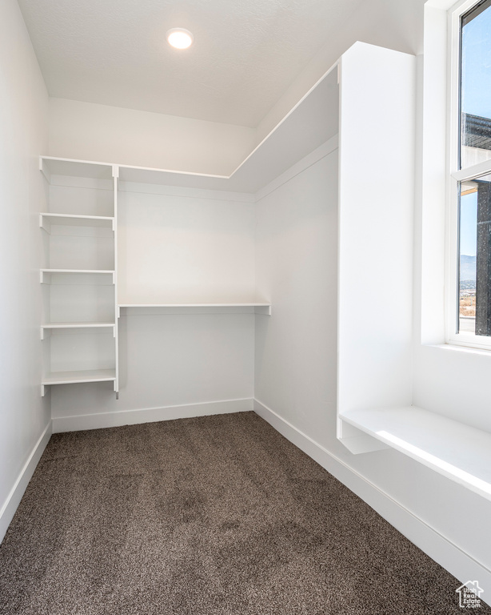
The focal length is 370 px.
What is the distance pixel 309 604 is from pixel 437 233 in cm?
151

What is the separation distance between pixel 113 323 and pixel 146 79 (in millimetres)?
1808

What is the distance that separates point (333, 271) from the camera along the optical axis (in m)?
2.23

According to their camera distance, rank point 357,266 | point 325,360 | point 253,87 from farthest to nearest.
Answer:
point 253,87
point 325,360
point 357,266

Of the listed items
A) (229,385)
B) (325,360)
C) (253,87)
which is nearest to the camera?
(325,360)

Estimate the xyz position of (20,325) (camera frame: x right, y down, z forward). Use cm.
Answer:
(-121, 10, 200)

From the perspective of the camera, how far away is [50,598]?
1.32m

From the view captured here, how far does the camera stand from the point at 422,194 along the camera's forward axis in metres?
1.58

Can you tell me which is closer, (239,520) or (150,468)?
(239,520)

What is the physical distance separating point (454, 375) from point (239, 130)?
2889 millimetres

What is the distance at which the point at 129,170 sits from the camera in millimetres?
2768

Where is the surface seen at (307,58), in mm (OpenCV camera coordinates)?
(404, -1620, 2420)

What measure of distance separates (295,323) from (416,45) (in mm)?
1702

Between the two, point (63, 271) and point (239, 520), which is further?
point (63, 271)

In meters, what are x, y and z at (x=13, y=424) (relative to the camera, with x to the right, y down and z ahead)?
(-1.16, 0.58, 1.85)

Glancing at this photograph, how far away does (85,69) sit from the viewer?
2.56 metres

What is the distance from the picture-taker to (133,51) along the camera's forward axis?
2.36 metres

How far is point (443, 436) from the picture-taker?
1276 mm

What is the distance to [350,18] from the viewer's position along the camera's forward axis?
6.67ft

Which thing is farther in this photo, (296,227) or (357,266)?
(296,227)

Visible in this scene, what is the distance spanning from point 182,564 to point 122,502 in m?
0.61

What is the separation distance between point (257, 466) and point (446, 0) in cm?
253

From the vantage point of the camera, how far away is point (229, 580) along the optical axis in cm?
140
